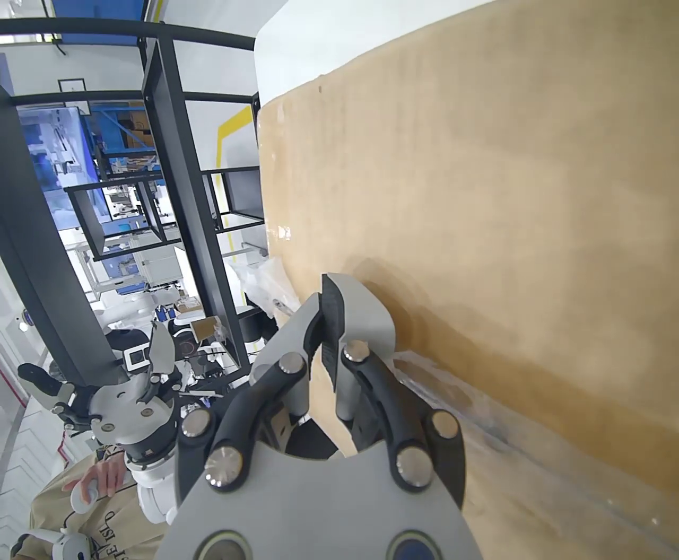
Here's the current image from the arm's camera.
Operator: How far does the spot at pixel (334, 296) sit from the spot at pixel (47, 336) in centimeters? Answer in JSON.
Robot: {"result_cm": 63.0}
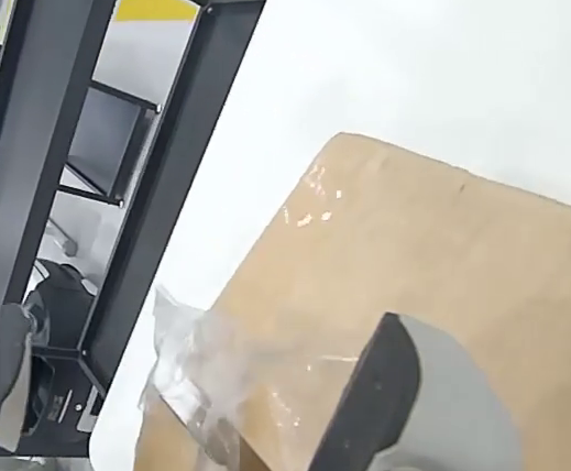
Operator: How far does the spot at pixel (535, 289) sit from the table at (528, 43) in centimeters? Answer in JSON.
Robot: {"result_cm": 25.4}
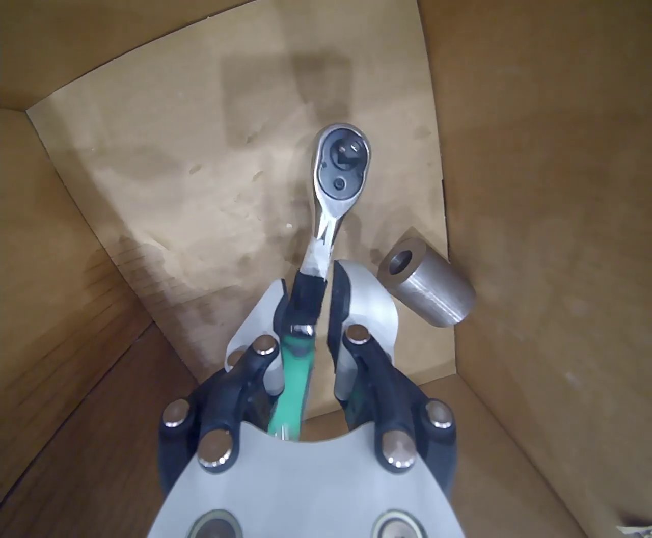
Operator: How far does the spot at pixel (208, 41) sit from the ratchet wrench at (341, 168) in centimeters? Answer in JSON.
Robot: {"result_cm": 9.9}
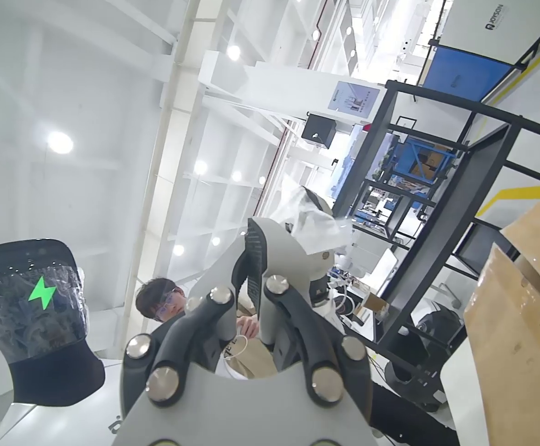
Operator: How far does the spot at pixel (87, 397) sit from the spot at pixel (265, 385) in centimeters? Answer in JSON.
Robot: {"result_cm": 42.3}
